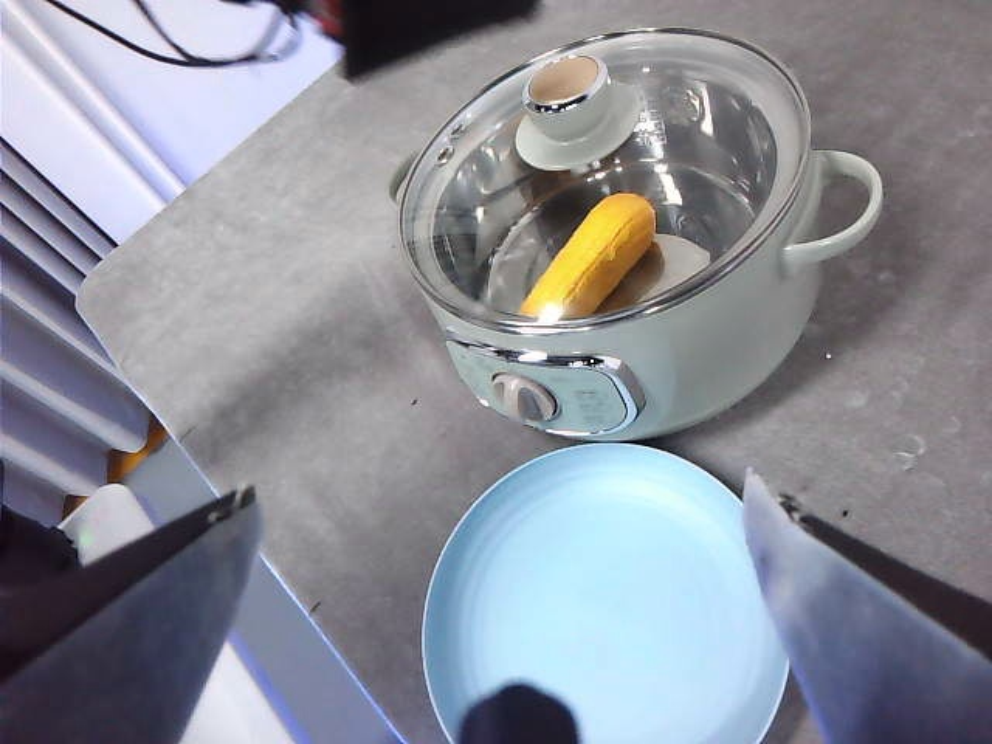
Input: What's the camera's distance to the plate at <594, 582>?
Output: 9.3 cm
Input: What's the distance between the gripper's fingertips and the lid at <687, 120>?
Output: 39.3 cm
Input: What's the distance from the claw tips to the corn?
Output: 33.4 cm
Input: Measure the sideways offset of the plate at <594, 582> from the jaws.
Output: 1.1 cm right
